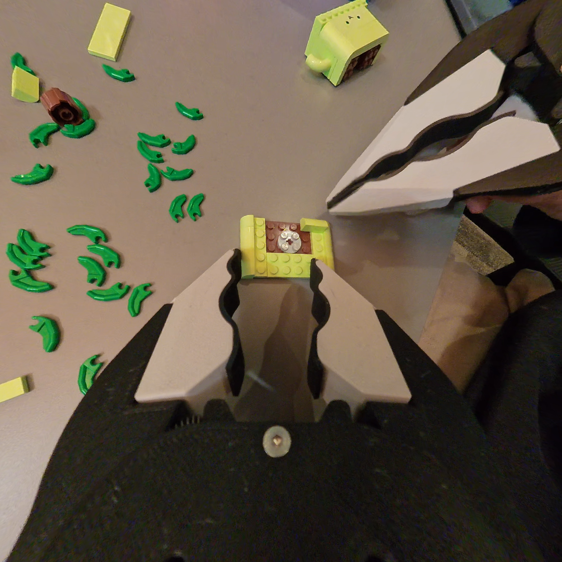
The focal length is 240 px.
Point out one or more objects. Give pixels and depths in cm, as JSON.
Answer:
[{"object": "lime cube build", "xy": [346, 39], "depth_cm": 18.9}, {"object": "brown stump", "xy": [62, 106], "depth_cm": 13.7}]

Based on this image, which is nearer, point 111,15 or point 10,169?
point 10,169

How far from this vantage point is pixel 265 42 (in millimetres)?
205

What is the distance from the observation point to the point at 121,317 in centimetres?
12.8

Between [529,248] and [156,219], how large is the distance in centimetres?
29.3

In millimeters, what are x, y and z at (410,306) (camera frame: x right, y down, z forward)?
(97, 19, 175)

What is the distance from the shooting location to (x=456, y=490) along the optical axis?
4.4cm

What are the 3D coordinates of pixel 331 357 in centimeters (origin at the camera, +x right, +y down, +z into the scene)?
(1.6, 2.4, 7.3)

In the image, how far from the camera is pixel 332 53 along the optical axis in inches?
7.70

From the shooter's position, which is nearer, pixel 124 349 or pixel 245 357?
pixel 124 349

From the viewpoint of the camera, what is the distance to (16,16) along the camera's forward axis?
0.15 metres

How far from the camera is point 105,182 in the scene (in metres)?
0.14

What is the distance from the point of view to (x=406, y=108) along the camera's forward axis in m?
0.13

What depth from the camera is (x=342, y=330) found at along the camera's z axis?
8.3 centimetres

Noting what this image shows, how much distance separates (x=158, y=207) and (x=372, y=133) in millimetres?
190

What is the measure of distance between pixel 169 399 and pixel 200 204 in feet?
0.41

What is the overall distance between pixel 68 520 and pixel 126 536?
0.01 metres

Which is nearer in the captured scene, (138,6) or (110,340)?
(110,340)
